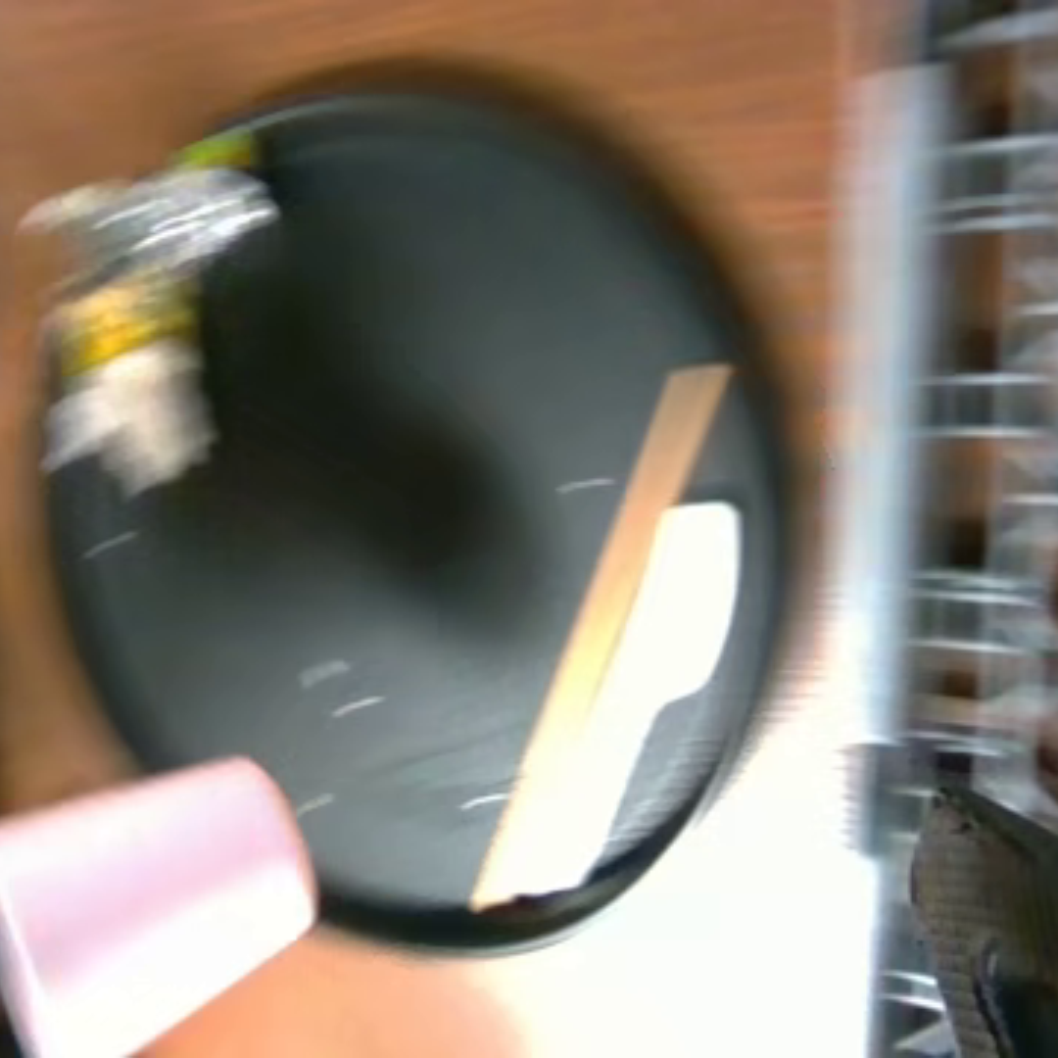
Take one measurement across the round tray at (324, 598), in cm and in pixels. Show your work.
Physical size ≈ 26.9 cm
Edge pixels: (207, 386), (757, 691)
Apparent size = √((757 - 207)² + (691 - 386)²) = 629 px
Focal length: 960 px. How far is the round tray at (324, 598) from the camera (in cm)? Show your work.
Distance from the camera = focal length · physical size / apparent size = 960 · 26.9 / 629 = 41.1 cm
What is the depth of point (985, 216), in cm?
27.9
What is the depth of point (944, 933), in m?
0.085
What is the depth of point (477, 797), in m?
0.408
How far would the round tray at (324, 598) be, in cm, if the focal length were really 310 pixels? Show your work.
Distance from the camera = focal length · physical size / apparent size = 310 · 26.9 / 629 = 13.3 cm
